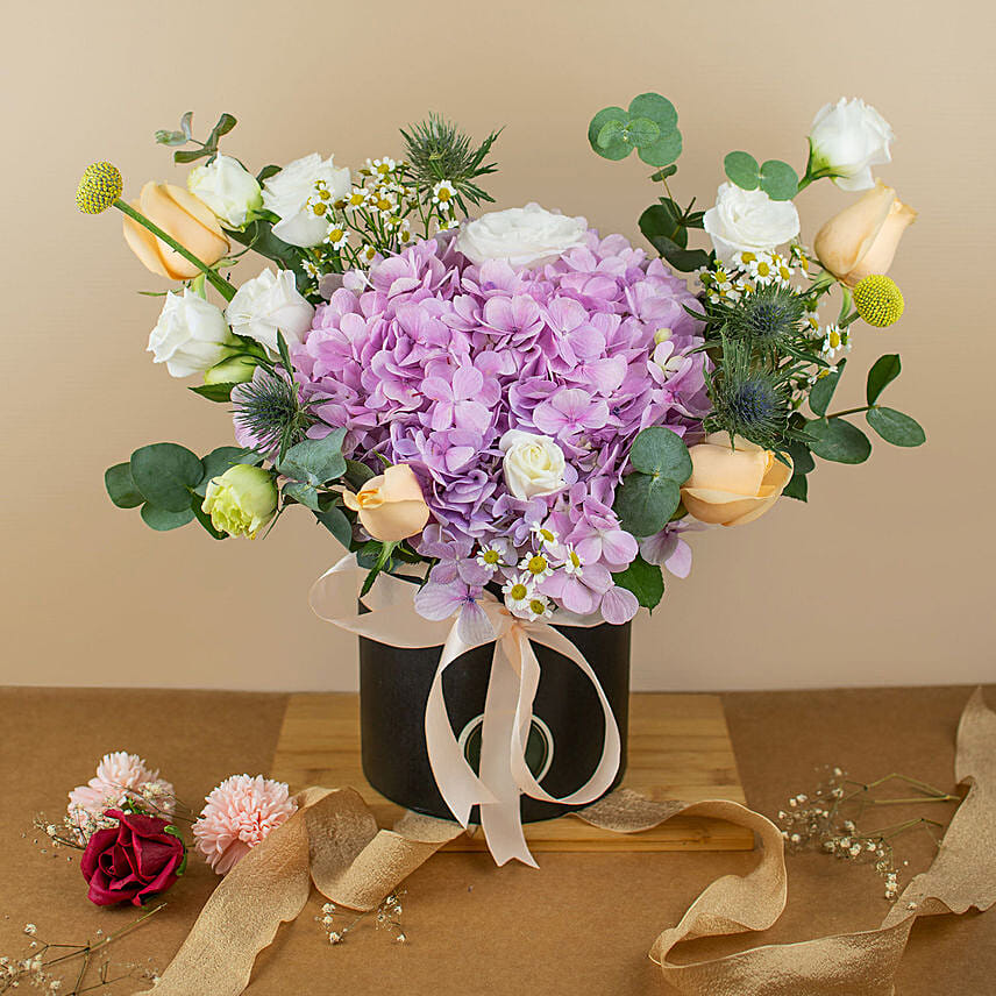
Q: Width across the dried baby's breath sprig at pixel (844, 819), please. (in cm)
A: 6.4
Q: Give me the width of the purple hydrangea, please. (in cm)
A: 18.0
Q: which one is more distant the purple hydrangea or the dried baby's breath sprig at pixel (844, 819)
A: dried baby's breath sprig
